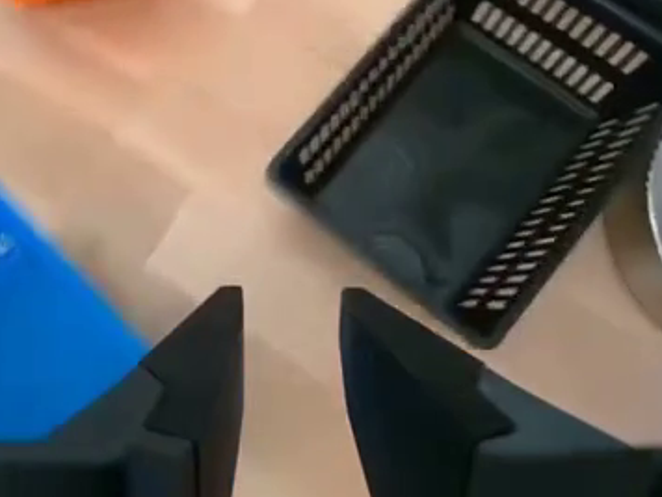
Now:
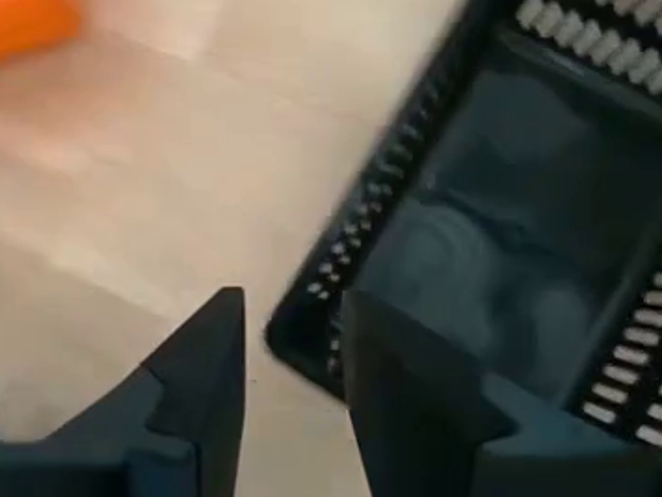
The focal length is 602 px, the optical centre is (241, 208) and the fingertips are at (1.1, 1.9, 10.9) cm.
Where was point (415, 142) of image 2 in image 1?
[384, 86]
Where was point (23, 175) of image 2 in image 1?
[104, 76]
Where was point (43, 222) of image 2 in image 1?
[114, 110]
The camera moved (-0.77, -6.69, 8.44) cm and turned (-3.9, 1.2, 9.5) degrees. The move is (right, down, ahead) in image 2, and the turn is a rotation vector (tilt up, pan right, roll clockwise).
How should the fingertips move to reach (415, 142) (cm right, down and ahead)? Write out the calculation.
Match in image 1: (384, 86)
Lens distortion: small
Without the rotation = (384, 86) rotated by (3.9, -1.2, -9.5) degrees = (347, 22)
Parallax in y = 22 − 142 = -120 px
Pixels from centre = 22 − 208 = -186 px
Depth = (focal length × move down − pixels from centre × move ahead) / parallax = (602 × (-6.69) − (-186) × 8.44) / (-120) = (-4027.38 − (-1569.84)) / (-120) = -2457.54 / (-120) = 20.5 cm
Right of the camera = (x − centre x) × depth / focal length = (415 − 241) × 20.5 / 602 = 5.9 cm
Down from the camera = (y − centre y) × depth / focal length = (142 − 208) × 20.5 / 602 = -2.2 cm
From the fingertips = (right, down, depth) − fingertips = (5.9, -2.2, 20.5) − (1.1, 1.9, 10.9) = (4.8, -4.1, 9.6) cm
Would the fingertips close on that exact spot? no
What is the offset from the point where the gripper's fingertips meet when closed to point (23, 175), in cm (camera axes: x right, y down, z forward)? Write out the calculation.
Match in image 1: (104, 76)
Lens distortion: small
Without the rotation = (104, 76) rotated by (3.9, -1.2, -9.5) degrees = (65, 58)
Parallax in y = 58 − 175 = -117 px
Pixels from centre = 58 − 208 = -150 px
Depth = (focal length × move down − pixels from centre × move ahead) / parallax = (602 × (-6.69) − (-150) × 8.44) / (-117) = (-4027.38 − (-1266)) / (-117) = -2761.38 / (-117) = 23.6 cm
Right of the camera = (x − centre x) × depth / focal length = (23 − 241) × 23.6 / 602 = -8.5 cm
Down from the camera = (y − centre y) × depth / focal length = (175 − 208) × 23.6 / 602 = -1.3 cm
From the fingertips = (right, down, depth) − fingertips = (-8.5, -1.3, 23.6) − (1.1, 1.9, 10.9) = (-9.6, -3.2, 12.7) cm
Would the fingertips close on that exact spot? no
